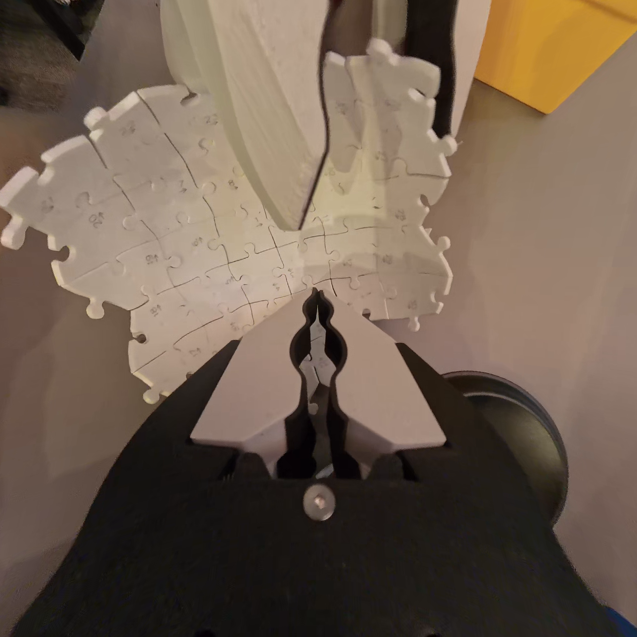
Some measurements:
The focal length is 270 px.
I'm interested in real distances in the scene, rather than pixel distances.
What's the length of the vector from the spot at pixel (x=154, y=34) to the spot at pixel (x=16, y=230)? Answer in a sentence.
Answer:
Going straight from the spot at pixel (x=154, y=34) to the spot at pixel (x=16, y=230) covers 212mm.
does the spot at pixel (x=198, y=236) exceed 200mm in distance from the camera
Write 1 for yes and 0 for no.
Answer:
0
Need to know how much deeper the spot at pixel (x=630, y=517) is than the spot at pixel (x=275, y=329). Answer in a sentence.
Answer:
The depth of the spot at pixel (x=630, y=517) minus the depth of the spot at pixel (x=275, y=329) comes out to 31mm.
